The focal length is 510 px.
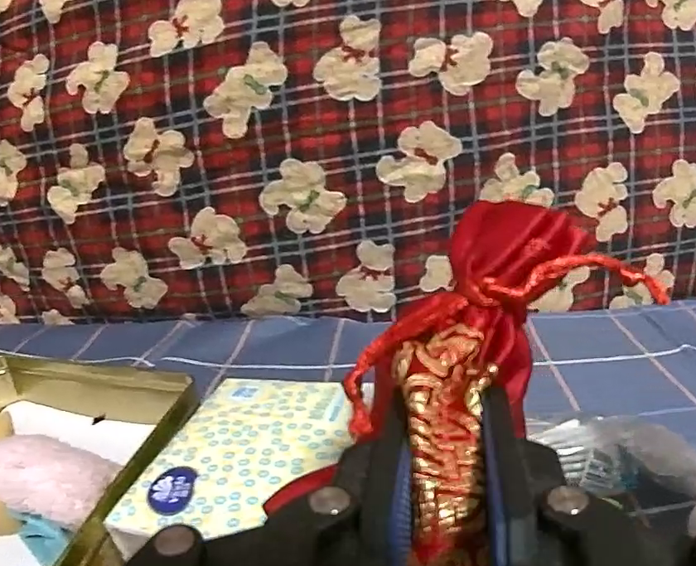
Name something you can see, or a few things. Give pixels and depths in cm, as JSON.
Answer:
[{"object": "open tin", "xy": [50, 529], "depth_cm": 17.9}, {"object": "worktop", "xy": [671, 364], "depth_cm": 34.8}, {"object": "tissue pack", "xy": [232, 463], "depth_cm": 20.4}, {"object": "red pouch", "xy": [476, 364], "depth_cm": 11.0}]

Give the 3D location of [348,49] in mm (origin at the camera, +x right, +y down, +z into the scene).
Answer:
(-6, -201, 406)

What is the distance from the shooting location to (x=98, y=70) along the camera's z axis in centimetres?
41.7

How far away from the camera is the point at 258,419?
0.777 ft

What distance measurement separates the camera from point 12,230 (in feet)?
1.591

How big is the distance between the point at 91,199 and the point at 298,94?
23.8cm

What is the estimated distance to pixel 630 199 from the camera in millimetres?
443

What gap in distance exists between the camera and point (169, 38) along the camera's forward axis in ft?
1.330

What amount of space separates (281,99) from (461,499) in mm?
398

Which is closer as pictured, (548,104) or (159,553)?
(159,553)

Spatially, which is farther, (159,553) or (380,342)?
(380,342)

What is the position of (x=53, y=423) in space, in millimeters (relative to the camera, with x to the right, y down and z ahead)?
(-218, 99, 312)

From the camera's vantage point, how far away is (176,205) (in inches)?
18.24

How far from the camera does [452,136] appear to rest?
43.1 centimetres

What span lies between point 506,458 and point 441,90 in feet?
1.286

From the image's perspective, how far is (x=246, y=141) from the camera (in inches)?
17.27

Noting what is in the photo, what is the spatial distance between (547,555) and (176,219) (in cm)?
45.9
